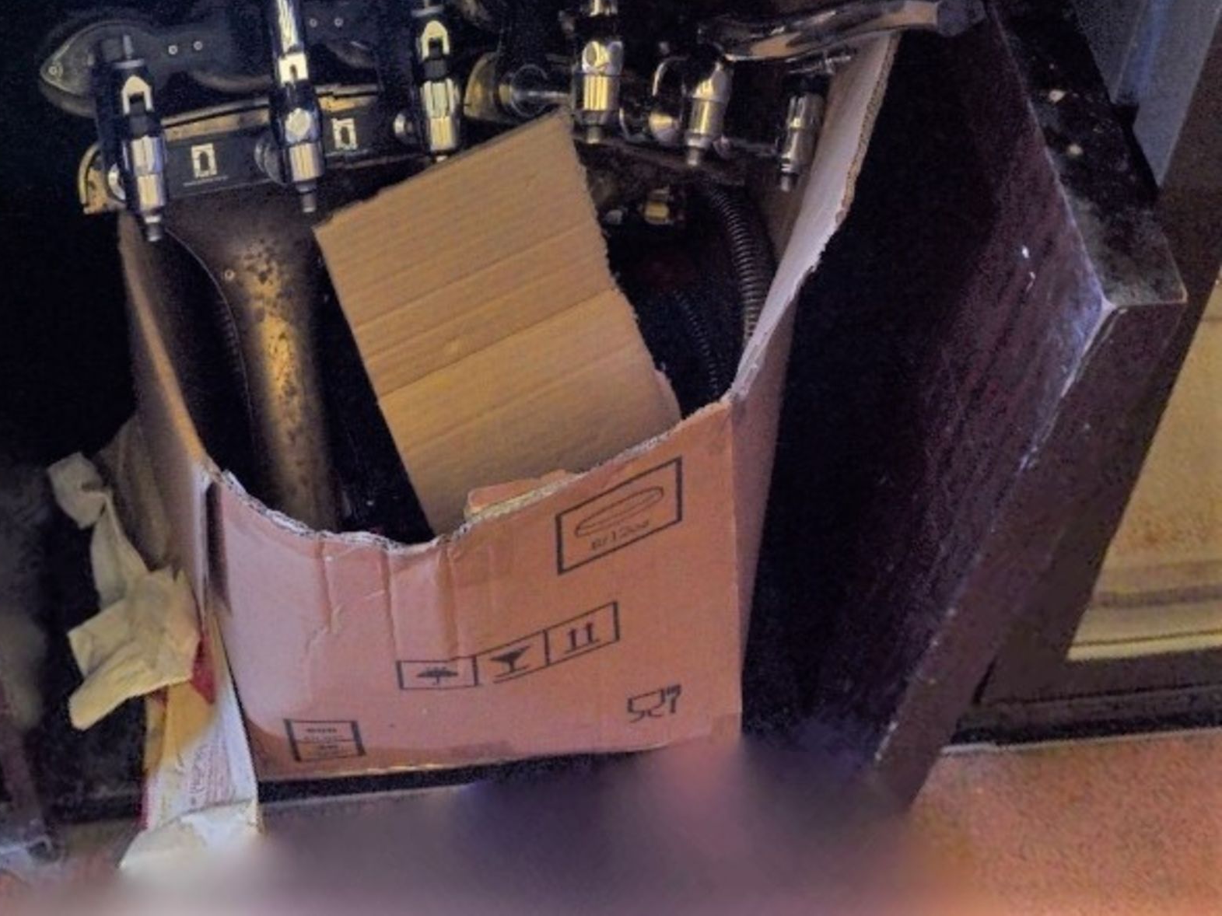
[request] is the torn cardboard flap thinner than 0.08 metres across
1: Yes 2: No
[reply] 2: No
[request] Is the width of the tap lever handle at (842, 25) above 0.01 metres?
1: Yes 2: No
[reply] 1: Yes
